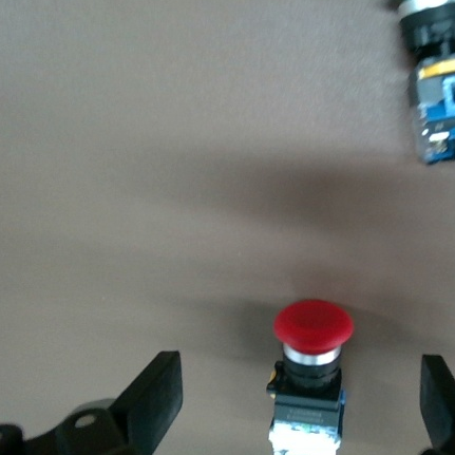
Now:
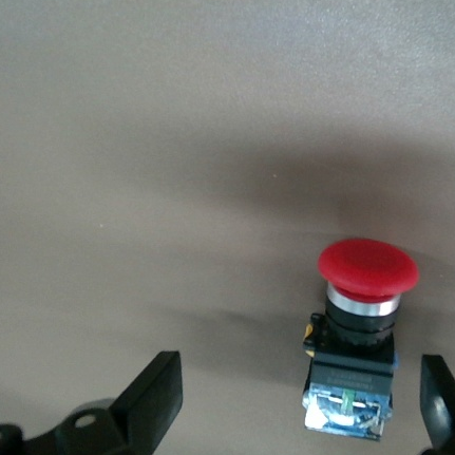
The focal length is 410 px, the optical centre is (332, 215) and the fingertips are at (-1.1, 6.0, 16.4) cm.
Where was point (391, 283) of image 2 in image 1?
[331, 337]
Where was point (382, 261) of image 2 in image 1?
[324, 320]
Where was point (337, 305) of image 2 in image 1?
[290, 358]
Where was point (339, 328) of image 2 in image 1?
[293, 376]
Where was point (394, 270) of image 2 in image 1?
[333, 327]
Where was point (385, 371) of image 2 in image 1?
[332, 407]
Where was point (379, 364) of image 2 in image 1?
[326, 402]
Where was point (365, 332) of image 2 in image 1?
[313, 377]
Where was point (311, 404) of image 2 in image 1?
[277, 437]
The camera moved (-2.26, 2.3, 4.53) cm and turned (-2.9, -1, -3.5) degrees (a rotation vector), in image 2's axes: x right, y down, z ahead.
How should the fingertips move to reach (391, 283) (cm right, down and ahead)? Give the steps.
Match in image 1: (331, 337)
Lens distortion: small
Without the rotation = (331, 337) rotated by (2.9, 1, 3.5) degrees = (331, 315)
Shift in x = 331 - 391 = -60 px
Pixels from centre = 331 - 332 = -1 px
Depth = (focal length * move right - pixels from centre * move ahead) / shift = (410 * (-2.26) - (-1) * 4.53) / (-60) = (-926.6 - (-4.53)) / (-60) = -922.07 / (-60) = 15.4 cm
Right of the camera = (x - centre x) * depth / focal length = (391 - 332) * 15.4 / 410 = 2.2 cm
Down from the camera = (y - centre y) * depth / focal length = (283 - 215) * 15.4 / 410 = 2.6 cm
From the fingertips = (right, down, depth) - fingertips = (2.2, 2.6, 15.4) - (-1.1, 6.0, 16.4) = (3.3, -3.4, -1.0) cm
Between the fingers? no
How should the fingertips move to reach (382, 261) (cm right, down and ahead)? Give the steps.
Match in image 1: (324, 320)
Lens distortion: small
Without the rotation = (324, 320) rotated by (2.9, 1, 3.5) degrees = (326, 298)
Shift in x = 326 - 382 = -56 px
Pixels from centre = 326 - 332 = -6 px
Depth = (focal length * move right - pixels from centre * move ahead) / shift = (410 * (-2.26) - (-6) * 4.53) / (-56) = (-926.6 - (-27.18)) / (-56) = -899.42 / (-56) = 16.1 cm
Right of the camera = (x - centre x) * depth / focal length = (382 - 332) * 16.1 / 410 = 2.0 cm
Down from the camera = (y - centre y) * depth / focal length = (261 - 215) * 16.1 / 410 = 1.8 cm
From the fingertips = (right, down, depth) - fingertips = (2.0, 1.8, 16.1) - (-1.1, 6.0, 16.4) = (3.1, -4.2, -0.3) cm
Between the fingers? no
